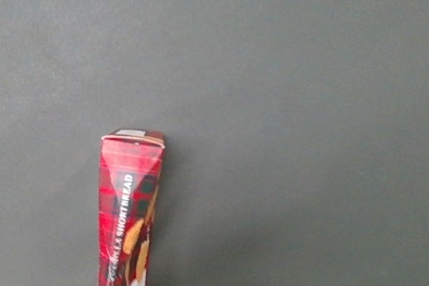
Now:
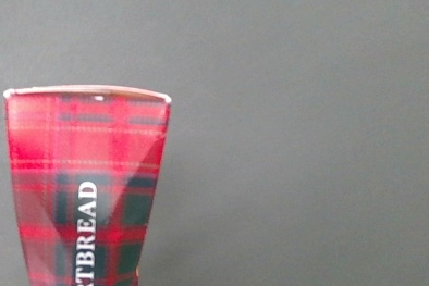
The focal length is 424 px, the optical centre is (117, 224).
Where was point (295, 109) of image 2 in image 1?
[371, 18]
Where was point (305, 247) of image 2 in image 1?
[383, 173]
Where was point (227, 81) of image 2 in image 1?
out of view
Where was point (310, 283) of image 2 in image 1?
[390, 212]
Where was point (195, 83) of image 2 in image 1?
[254, 1]
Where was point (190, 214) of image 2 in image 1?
[253, 146]
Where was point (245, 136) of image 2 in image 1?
[312, 55]
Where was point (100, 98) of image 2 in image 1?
moved
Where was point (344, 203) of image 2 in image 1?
out of view
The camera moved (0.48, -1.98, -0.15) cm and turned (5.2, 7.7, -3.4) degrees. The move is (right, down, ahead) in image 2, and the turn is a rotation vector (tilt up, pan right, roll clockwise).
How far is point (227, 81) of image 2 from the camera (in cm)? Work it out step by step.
In image 1: out of view, so can't triangulate
Estimated depth ≈ 37.2 cm
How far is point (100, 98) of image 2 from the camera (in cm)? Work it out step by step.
In image 1: it moved, so can't triangulate
Estimated depth ≈ 9.4 cm
